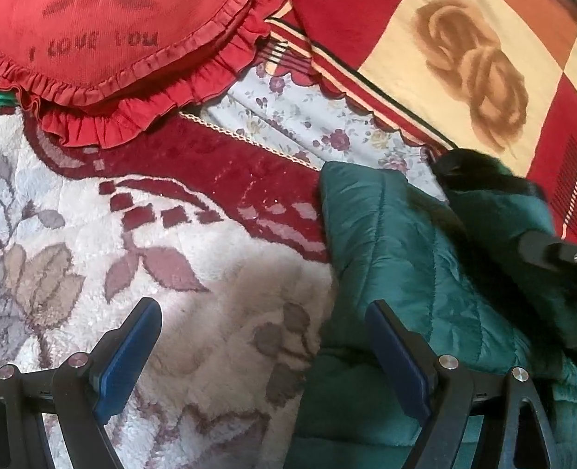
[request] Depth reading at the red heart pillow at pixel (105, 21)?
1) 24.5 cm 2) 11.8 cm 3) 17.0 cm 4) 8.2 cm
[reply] 3
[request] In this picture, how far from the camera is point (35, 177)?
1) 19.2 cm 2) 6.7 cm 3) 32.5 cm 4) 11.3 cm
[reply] 1
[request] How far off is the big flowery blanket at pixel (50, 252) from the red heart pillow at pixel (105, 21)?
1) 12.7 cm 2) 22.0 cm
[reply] 2
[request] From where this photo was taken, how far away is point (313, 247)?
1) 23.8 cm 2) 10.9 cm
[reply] 1
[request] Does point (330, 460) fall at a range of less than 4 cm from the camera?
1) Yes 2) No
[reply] 2
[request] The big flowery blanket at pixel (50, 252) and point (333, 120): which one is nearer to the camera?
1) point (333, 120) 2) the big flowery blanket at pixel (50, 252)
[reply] 2
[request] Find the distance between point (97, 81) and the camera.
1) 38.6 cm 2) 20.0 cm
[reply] 2
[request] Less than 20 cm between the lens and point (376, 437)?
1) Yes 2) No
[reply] 1
